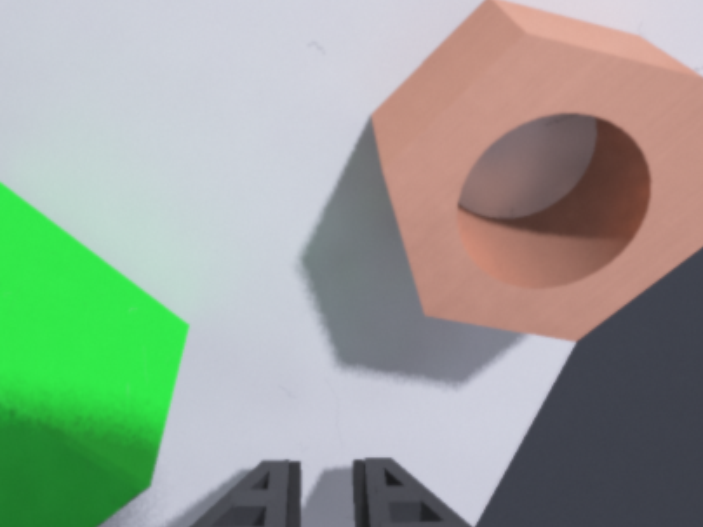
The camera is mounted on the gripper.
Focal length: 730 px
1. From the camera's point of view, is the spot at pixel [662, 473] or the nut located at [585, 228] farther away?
The spot at pixel [662, 473], I'd say.
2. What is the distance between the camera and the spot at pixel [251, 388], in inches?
Its depth is about 5.1 in.
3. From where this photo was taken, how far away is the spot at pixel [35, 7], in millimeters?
It's roughly 96 mm from the lens.
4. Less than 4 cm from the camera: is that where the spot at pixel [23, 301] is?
No
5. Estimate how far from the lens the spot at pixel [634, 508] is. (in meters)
That's 1.270 m.
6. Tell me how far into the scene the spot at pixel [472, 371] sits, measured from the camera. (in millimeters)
Looks like 130 mm.
